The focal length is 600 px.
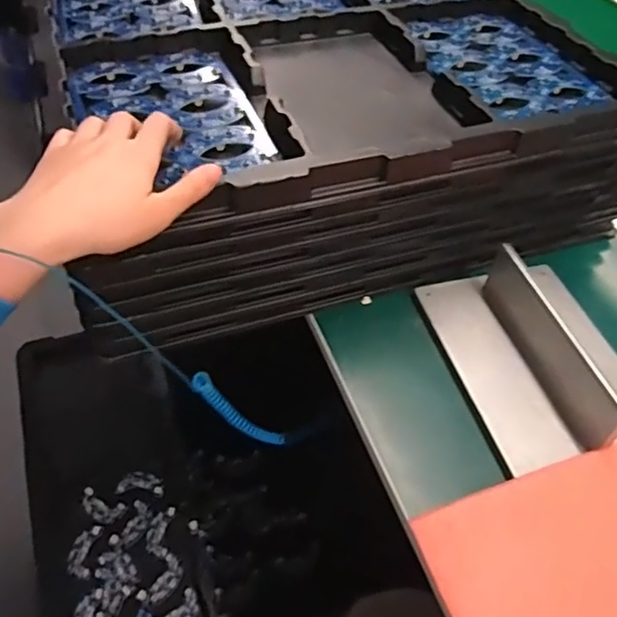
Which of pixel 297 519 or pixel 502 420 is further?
pixel 297 519

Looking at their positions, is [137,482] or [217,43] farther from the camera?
[137,482]

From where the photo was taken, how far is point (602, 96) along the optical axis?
554 mm

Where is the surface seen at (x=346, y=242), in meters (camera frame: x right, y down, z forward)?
(0.032, -0.056, 0.495)

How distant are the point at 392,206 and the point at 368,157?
0.055 m

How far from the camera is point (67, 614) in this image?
71.9 centimetres

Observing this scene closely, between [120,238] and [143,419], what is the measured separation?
0.553 meters

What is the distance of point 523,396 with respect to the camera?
0.487 m

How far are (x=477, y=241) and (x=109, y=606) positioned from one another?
1.959ft

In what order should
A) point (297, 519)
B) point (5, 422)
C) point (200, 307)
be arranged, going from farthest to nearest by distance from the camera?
point (5, 422)
point (297, 519)
point (200, 307)

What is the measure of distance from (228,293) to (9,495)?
883 millimetres

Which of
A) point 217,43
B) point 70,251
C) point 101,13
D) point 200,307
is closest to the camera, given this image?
point 70,251

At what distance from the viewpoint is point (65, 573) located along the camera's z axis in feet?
2.447

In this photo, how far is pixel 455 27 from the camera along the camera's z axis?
25.12 inches

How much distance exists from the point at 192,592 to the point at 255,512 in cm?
11.8

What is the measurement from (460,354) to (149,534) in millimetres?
497

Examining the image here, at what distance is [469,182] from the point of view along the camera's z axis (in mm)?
490

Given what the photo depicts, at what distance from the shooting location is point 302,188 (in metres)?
0.435

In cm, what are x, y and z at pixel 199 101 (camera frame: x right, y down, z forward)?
(-9.6, -18.3, 51.8)

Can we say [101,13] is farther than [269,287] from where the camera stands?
Yes

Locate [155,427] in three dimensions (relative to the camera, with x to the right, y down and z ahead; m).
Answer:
(-0.220, 0.169, 0.865)

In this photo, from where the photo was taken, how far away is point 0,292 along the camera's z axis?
0.327m

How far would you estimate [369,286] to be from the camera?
1.790 feet
